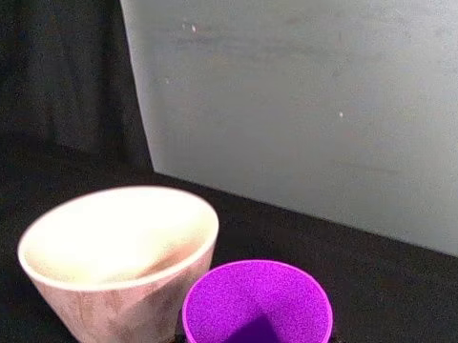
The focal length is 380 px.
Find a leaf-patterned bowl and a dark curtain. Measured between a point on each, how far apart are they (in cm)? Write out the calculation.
Leaf-patterned bowl: pixel (105, 316), depth ≈ 21.8 cm
Dark curtain: pixel (19, 50), depth ≈ 77.6 cm
Gap across the image ≈ 50.8 cm
Depth gap = 77.6 - 21.8 = 55.8 cm
Total distance = √(gap across the image² + depth gap²) = √(50.8² + 55.8²) = 75.5 cm
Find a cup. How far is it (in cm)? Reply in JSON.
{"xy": [257, 331], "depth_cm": 16.1}
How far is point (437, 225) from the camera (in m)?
0.645
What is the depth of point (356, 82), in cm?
63.2
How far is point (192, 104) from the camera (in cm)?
84.9
